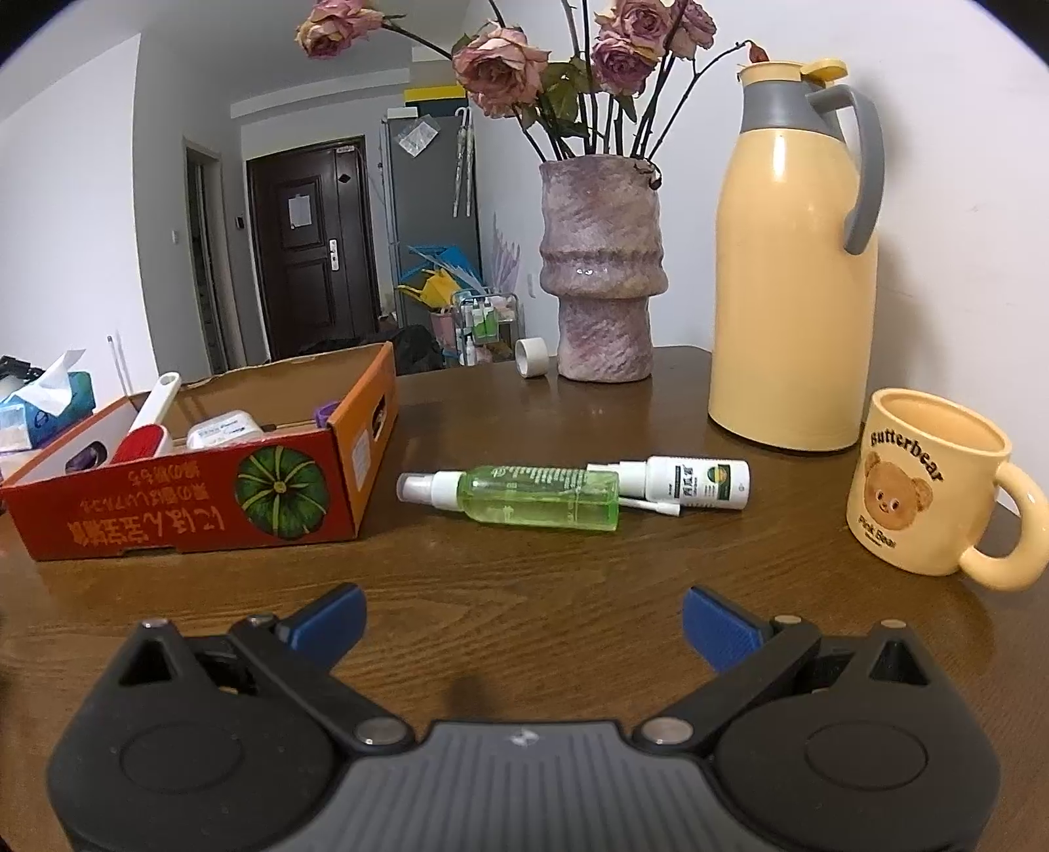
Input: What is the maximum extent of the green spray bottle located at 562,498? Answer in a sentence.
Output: A ruler laid along the green spray bottle located at 562,498 would read about 5.1 in.
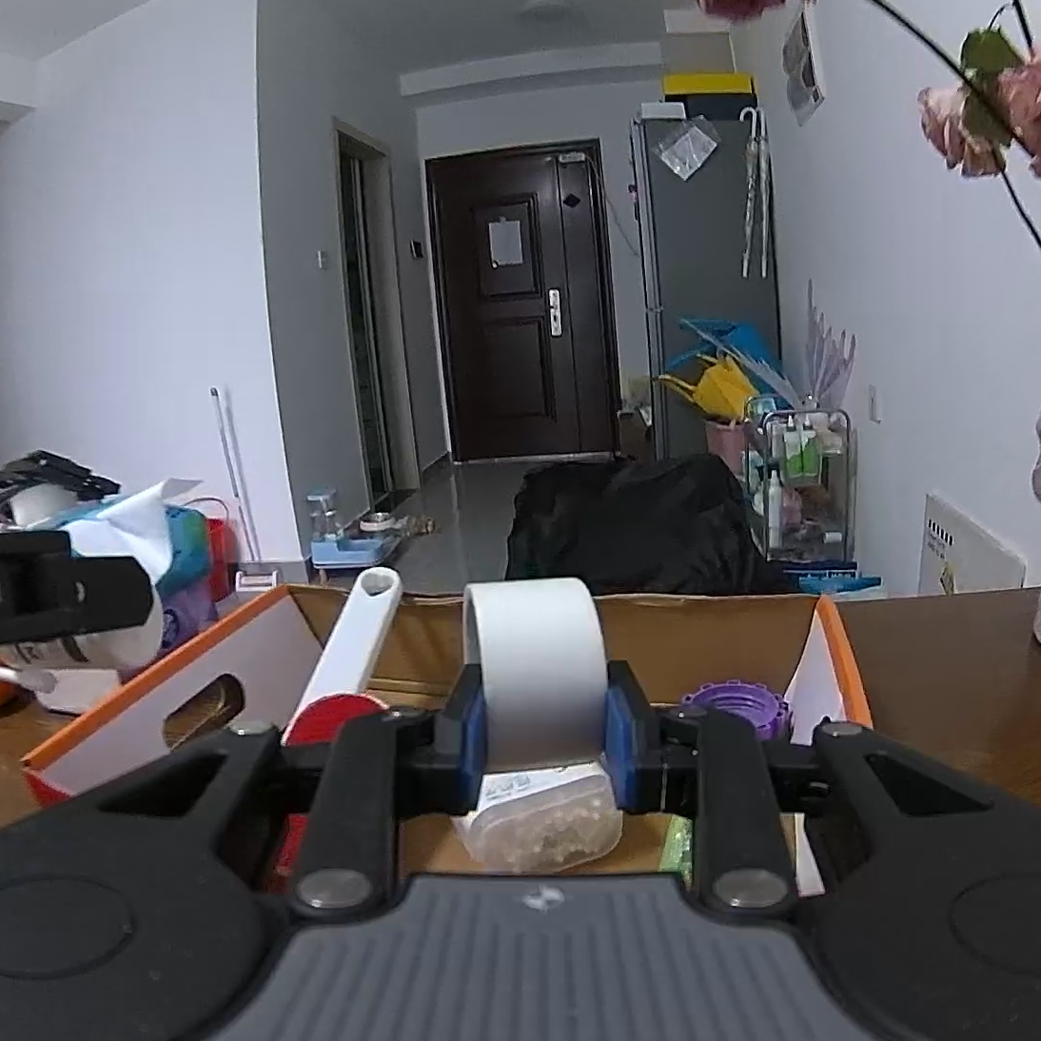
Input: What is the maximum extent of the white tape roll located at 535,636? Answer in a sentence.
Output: A ruler laid along the white tape roll located at 535,636 would read about 1.4 in.
